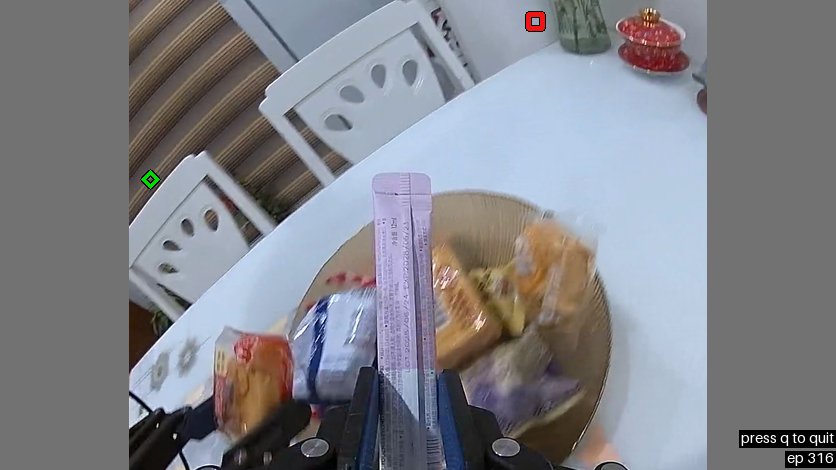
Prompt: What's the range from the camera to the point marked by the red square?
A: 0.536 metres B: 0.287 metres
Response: A: 0.536 metres

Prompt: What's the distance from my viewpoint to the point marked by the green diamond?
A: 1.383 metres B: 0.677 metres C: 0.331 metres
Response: A: 1.383 metres

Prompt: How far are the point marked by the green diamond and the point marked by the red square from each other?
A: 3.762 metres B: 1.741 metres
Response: B: 1.741 metres

